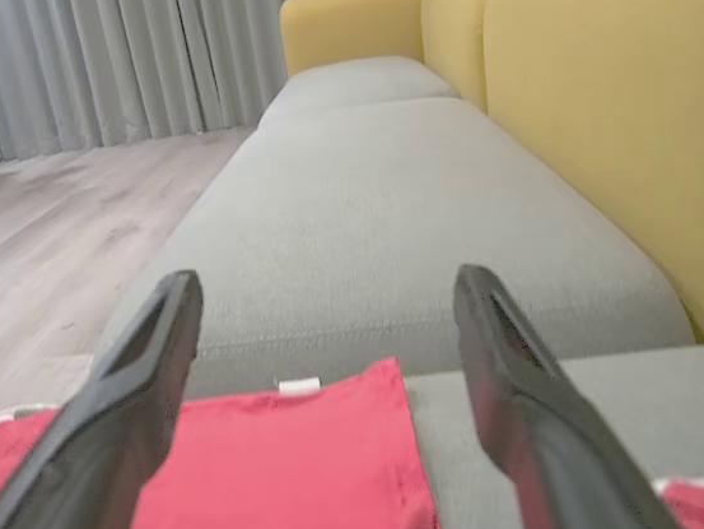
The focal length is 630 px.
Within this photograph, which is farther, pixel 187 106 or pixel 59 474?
pixel 187 106

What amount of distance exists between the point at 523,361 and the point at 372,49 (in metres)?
2.71

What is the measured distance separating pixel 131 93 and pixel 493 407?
3.80 m

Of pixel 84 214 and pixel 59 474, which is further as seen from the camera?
pixel 84 214

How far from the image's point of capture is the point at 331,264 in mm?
618

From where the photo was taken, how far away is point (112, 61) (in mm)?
3453

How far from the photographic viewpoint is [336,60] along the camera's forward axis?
268.4 cm

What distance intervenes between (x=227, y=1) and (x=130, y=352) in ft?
11.88

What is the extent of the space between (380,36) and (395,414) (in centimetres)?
248.5

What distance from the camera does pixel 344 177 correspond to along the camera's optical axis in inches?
34.38

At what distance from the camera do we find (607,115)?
29.38 inches

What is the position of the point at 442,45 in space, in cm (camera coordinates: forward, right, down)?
(199.2, 28.9, -70.2)

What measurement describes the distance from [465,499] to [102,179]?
285.0 centimetres

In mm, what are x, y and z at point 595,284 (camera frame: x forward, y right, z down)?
(564, 214, 17)

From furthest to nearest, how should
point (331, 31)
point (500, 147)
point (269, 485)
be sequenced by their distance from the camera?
point (331, 31)
point (500, 147)
point (269, 485)

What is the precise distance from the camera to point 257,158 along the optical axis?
3.618 feet

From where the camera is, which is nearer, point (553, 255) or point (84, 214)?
point (553, 255)

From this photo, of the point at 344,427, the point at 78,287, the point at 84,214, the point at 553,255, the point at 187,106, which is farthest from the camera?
the point at 187,106

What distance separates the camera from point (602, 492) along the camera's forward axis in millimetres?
69

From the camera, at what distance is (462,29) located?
161.4 centimetres

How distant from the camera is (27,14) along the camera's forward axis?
3350mm

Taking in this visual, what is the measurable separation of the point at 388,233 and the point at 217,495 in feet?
1.29

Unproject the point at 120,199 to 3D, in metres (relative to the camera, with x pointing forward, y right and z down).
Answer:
(2.416, -0.912, -0.256)
